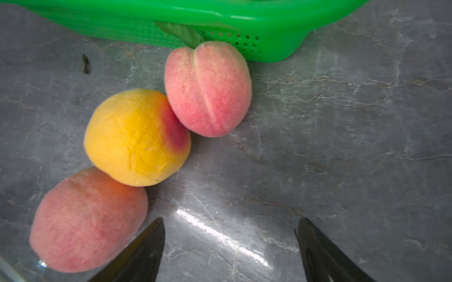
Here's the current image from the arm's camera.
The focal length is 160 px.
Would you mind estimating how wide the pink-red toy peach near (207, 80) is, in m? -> 0.066 m
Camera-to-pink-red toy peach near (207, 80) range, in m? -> 0.112 m
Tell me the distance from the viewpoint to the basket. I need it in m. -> 0.079 m
